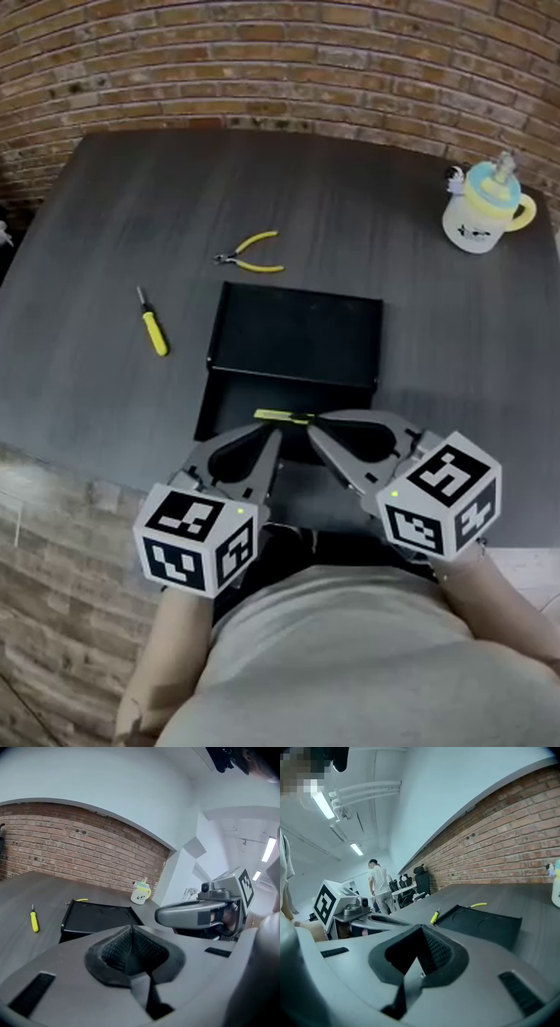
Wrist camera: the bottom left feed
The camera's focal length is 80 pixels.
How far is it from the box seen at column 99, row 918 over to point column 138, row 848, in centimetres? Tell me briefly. Close to 85 cm.
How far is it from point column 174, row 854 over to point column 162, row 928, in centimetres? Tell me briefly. Close to 95 cm.
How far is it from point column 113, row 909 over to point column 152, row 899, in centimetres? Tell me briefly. Close to 96 cm.
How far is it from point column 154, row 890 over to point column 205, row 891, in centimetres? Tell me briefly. Close to 105 cm.
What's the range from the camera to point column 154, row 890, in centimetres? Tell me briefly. Its depth is about 119 cm.
